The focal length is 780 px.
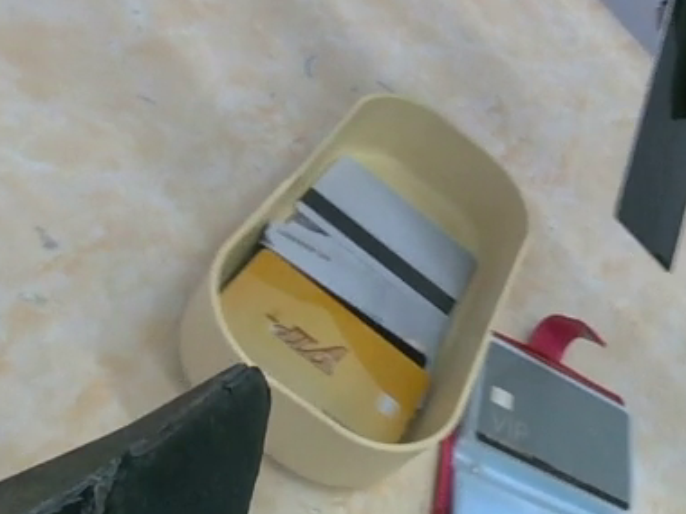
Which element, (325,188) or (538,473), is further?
(325,188)

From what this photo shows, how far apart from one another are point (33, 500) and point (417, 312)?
0.264 m

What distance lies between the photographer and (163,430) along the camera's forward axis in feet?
0.366

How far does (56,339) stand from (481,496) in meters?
0.165

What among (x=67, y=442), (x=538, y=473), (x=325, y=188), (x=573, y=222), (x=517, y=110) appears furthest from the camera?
(x=517, y=110)

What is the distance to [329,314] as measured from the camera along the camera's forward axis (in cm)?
31.6

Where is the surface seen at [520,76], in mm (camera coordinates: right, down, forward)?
(127, -129, 548)

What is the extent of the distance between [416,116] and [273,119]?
0.069 metres

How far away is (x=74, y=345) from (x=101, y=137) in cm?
9.6

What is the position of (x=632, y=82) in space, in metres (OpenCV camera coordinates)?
(0.250, -0.153, 0.647)

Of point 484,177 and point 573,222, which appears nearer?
point 484,177

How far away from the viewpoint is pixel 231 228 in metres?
0.339

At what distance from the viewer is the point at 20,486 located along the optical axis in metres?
0.096

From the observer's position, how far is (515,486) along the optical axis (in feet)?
1.034

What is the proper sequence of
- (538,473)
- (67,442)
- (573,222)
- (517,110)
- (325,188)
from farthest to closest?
(517,110) → (573,222) → (325,188) → (538,473) → (67,442)

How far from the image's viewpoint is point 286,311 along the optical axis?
0.307 metres

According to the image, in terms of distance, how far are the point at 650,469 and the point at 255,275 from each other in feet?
0.728

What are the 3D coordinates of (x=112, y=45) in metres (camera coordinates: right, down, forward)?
(-0.099, -0.093, 0.370)

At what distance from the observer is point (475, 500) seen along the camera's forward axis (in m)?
0.304

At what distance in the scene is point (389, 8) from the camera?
1.673 feet

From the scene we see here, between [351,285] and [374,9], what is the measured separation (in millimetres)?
238

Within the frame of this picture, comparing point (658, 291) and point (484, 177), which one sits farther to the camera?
point (658, 291)

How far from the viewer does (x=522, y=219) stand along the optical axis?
37.4 cm
